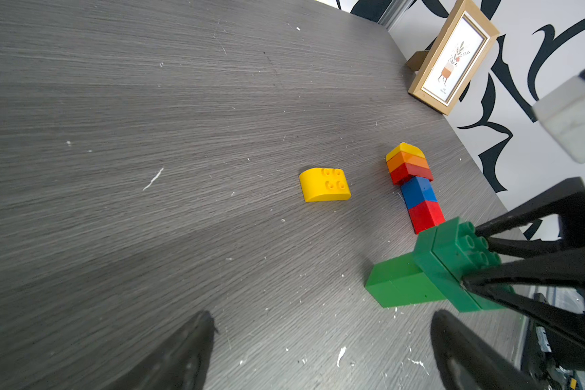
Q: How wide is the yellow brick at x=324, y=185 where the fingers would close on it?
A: In reality, the yellow brick at x=324, y=185 is 35 millimeters wide.
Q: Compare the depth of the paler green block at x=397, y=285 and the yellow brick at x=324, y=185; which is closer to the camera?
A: Measured from the camera, the closer of the paler green block at x=397, y=285 and the yellow brick at x=324, y=185 is the paler green block.
